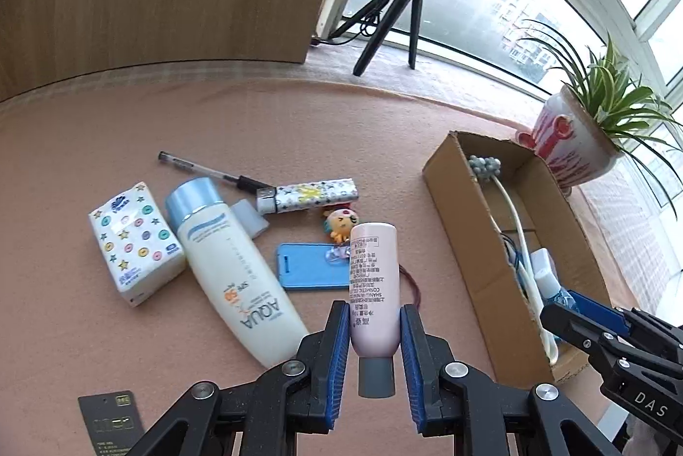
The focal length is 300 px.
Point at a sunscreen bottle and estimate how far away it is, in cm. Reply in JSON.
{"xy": [231, 265], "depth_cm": 17.4}
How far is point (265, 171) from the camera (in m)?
0.251
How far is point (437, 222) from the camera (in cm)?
30.1
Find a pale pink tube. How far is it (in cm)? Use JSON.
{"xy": [374, 285], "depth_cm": 11.3}
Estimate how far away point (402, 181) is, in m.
0.311
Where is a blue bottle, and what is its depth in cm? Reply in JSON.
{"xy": [551, 285], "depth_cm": 27.5}
